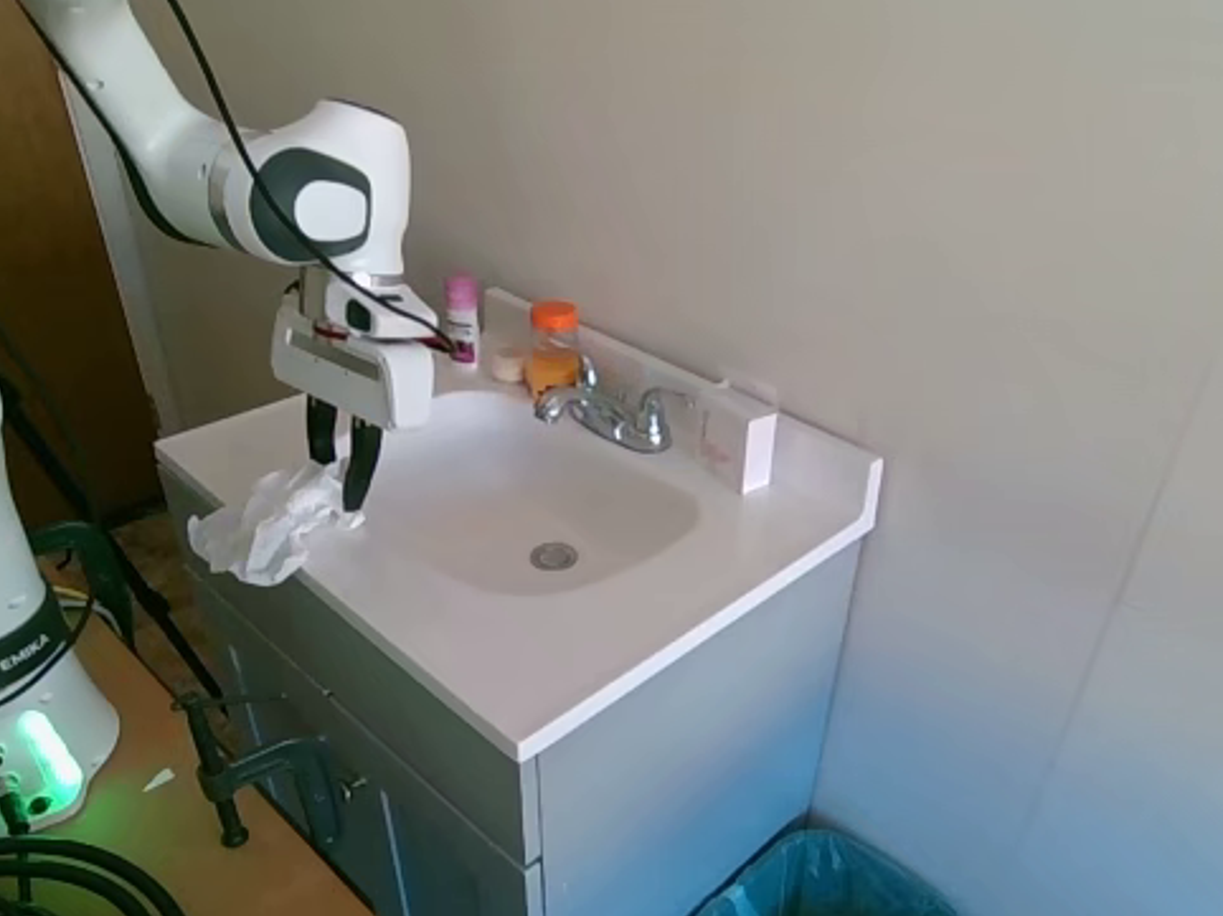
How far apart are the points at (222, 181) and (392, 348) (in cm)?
17.4
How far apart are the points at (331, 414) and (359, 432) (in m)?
0.06
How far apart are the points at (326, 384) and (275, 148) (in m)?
0.22
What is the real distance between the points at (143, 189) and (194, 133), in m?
0.06
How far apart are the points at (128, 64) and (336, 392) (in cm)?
28.8
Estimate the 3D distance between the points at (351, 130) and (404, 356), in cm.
18.0
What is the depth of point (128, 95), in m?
0.73
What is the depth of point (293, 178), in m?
0.74
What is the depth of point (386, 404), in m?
0.85
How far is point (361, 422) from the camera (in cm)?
89.4
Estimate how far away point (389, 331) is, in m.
0.83
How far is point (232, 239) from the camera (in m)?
0.77
